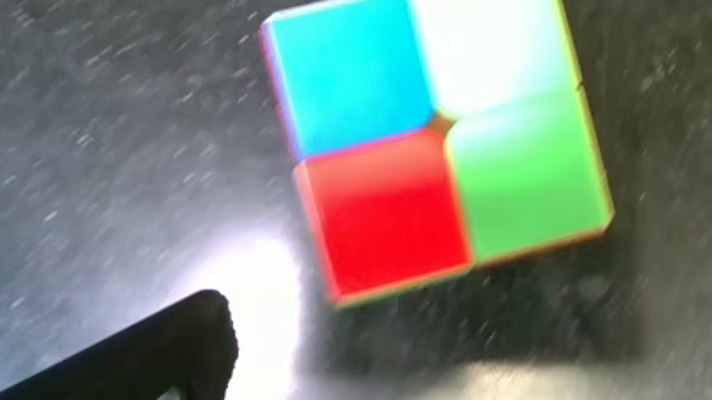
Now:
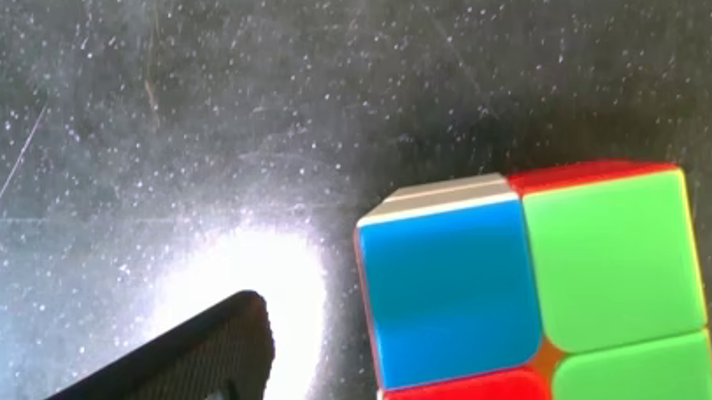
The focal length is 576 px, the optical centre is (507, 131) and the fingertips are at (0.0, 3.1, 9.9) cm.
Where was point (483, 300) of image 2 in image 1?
[381, 76]
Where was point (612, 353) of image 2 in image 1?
[496, 115]
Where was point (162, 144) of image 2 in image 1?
[109, 23]
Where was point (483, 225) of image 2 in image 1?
[377, 14]
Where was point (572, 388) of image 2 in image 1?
[464, 148]
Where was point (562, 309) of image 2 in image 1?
[450, 80]
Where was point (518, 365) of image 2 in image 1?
[414, 130]
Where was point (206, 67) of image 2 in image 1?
out of view
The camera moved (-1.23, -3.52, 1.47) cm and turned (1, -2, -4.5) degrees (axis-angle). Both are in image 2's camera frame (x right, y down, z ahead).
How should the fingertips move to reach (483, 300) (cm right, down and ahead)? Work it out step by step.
In image 1: (381, 76)
Lens distortion: small
With the camera's turn undone = (381, 76) rotated by (-1, 2, 4.5) degrees = (406, 78)
Parallax in y = 78 - 300 = -222 px
Pixels from centre = 78 - 131 = -53 px
Depth = (focal length × move down - pixels from centre × move ahead) / parallax = (576 × (-3.52) - (-53) × 1.47) / (-222) = (-2027.52 - (-77.91)) / (-222) = -1949.61 / (-222) = 8.8 cm
Right of the camera = (x - centre x) × depth / focal length = (483 - 507) × 8.8 / 576 = -0.4 cm
Down from the camera = (y - centre y) × depth / focal length = (300 - 131) × 8.8 / 576 = 2.6 cm
From the fingertips = (right, down, depth) - fingertips = (-0.4, 2.6, 8.8) - (0.0, 3.1, 9.9) = (-0.4, -0.5, -1.1) cm
Between the fingers? yes
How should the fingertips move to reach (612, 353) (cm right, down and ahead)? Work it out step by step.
In image 1: (496, 115)
Lens distortion: small
With the camera's turn undone = (496, 115) rotated by (-1, 2, 4.5) degrees = (517, 125)
Parallax in y = 125 - 353 = -228 px
Pixels from centre = 125 - 131 = -6 px
Depth = (focal length × move down - pixels from centre × move ahead) / parallax = (576 × (-3.52) - (-6) × 1.47) / (-228) = (-2027.52 - (-8.82)) / (-228) = -2018.7 / (-228) = 8.9 cm
Right of the camera = (x - centre x) × depth / focal length = (612 - 507) × 8.9 / 576 = 1.6 cm
Down from the camera = (y - centre y) × depth / focal length = (353 - 131) × 8.9 / 576 = 3.4 cm
From the fingertips = (right, down, depth) - fingertips = (1.6, 3.4, 8.9) - (0.0, 3.1, 9.9) = (1.6, 0.3, -1.0) cm
Between the fingers? yes
